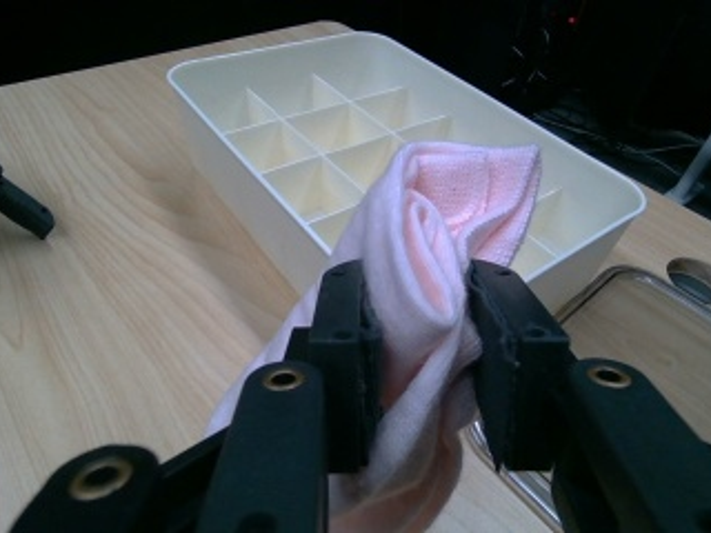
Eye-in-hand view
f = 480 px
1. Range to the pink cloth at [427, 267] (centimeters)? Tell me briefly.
Relative to the camera, the pink cloth at [427, 267] sits at a depth of 9.0 cm.
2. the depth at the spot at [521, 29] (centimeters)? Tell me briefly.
The spot at [521, 29] lies at roughly 160.6 cm from the camera.
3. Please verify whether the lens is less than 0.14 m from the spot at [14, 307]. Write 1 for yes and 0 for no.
0
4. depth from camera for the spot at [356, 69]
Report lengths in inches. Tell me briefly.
Seen from the camera, the spot at [356, 69] lies at a depth of 17.5 in.
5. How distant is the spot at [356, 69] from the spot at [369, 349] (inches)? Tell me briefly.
The estimated distance from the spot at [356, 69] to the spot at [369, 349] is 16.3 in.
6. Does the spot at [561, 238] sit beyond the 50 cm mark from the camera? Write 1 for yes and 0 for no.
0
